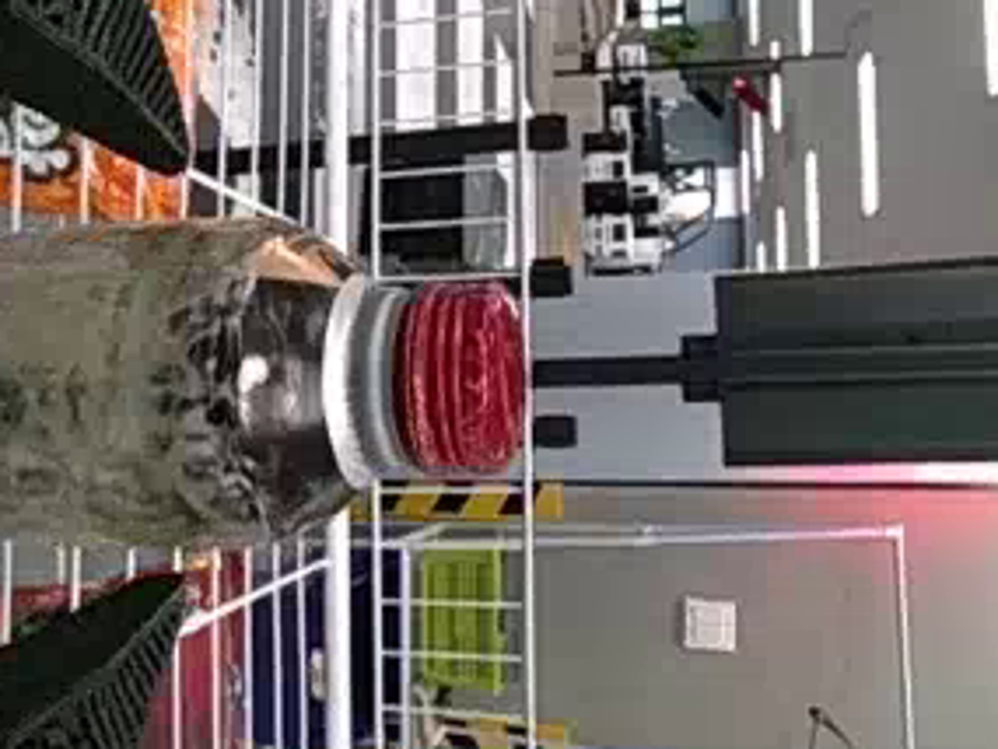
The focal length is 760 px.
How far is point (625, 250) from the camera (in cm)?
837.3
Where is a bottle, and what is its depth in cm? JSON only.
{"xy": [152, 383], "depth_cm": 12.5}
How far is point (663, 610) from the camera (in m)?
1.898
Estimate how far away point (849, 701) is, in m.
1.770
